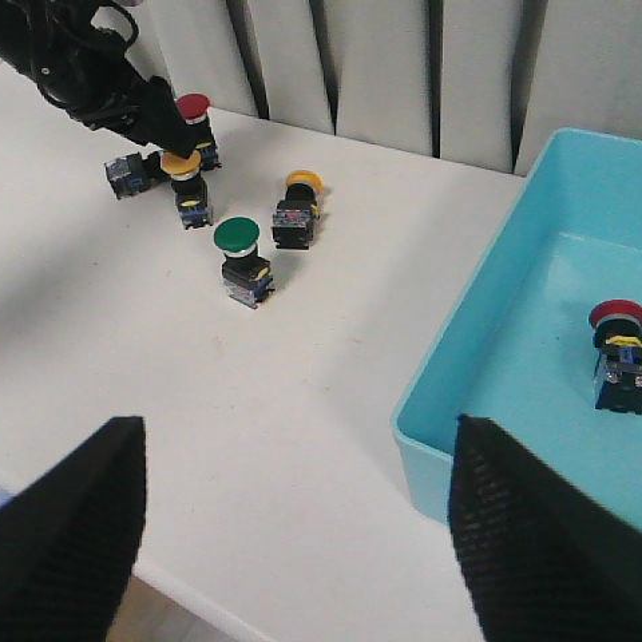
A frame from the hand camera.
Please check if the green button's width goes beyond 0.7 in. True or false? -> true
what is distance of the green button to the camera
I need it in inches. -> 21.3 in
